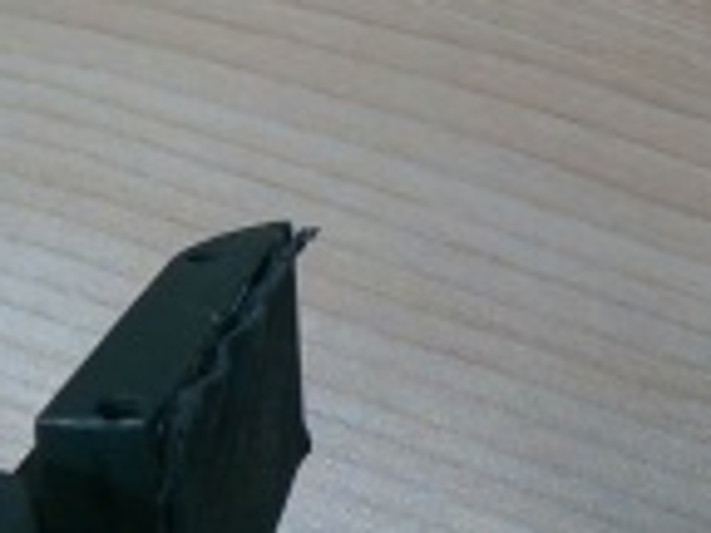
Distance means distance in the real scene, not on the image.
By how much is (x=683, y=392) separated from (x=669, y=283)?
17mm

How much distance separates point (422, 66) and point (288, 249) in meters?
0.085

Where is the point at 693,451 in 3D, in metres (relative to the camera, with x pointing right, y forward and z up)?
(0.046, 0.141, -0.025)

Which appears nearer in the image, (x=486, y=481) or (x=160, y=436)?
(x=160, y=436)

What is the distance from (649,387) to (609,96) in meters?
0.052

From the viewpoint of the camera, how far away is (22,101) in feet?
0.597

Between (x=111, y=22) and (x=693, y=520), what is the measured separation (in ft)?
0.410

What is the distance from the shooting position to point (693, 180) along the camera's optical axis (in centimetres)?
16.3

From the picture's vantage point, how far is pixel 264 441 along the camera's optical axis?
0.094 m

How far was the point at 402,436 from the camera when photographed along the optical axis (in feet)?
0.481

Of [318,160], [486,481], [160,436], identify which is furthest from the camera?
[318,160]

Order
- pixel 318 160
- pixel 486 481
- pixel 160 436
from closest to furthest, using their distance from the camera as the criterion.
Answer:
pixel 160 436, pixel 486 481, pixel 318 160

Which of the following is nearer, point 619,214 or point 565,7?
point 619,214

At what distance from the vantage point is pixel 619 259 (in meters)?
0.157

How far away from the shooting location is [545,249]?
0.521 ft

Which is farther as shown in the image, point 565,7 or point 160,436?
point 565,7

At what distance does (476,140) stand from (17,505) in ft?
0.362

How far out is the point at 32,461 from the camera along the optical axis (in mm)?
75

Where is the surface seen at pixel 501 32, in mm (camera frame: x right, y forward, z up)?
(25, 181, 40)

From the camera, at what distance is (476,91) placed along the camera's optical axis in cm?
17.5

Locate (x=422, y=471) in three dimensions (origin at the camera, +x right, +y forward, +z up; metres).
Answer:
(0.009, 0.144, -0.027)

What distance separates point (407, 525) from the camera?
0.141m

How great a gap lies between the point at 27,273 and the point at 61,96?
0.033 m
